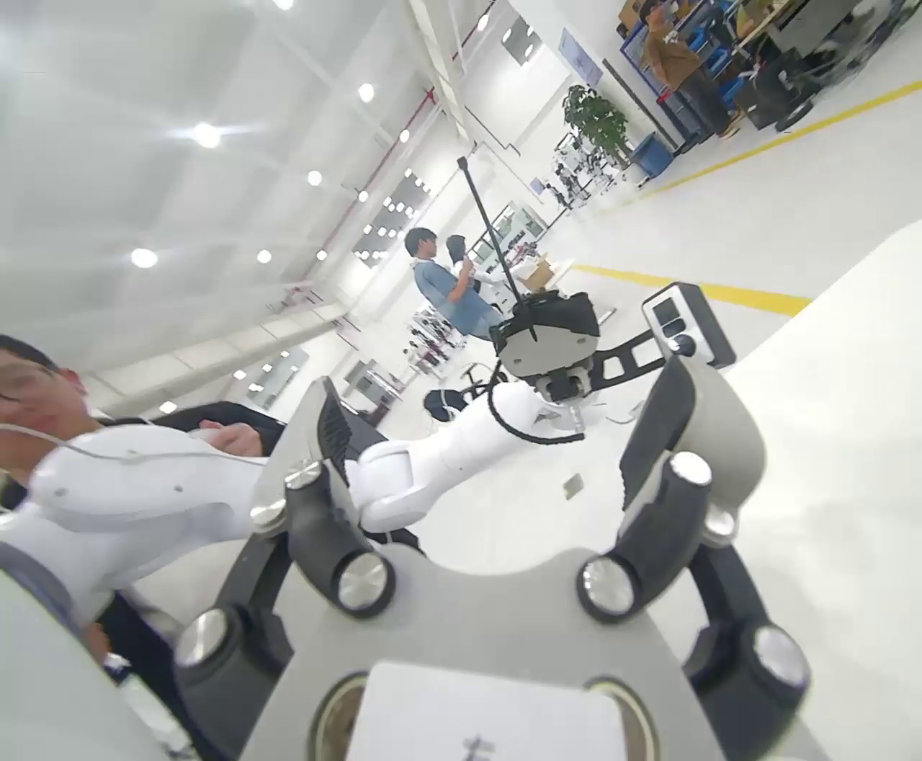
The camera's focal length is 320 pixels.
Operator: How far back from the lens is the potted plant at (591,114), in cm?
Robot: approx. 459.3 cm
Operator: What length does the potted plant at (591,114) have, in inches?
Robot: approx. 43.6 in
